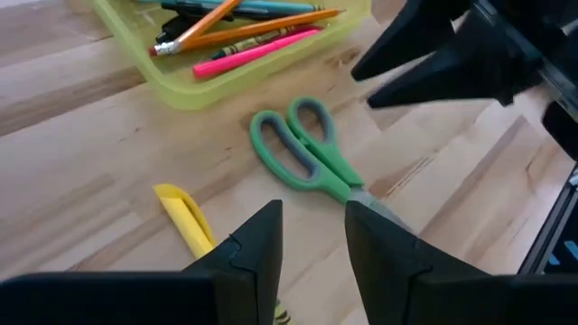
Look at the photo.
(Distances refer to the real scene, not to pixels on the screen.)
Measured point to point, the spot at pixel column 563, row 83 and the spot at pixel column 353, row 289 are 0.172m apart.
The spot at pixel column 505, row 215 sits 0.298m from the camera.
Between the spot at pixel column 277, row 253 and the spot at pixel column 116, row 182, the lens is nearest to the spot at pixel column 277, row 253.
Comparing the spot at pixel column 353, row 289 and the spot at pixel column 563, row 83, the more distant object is the spot at pixel column 353, row 289.
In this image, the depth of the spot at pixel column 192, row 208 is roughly 0.191m.
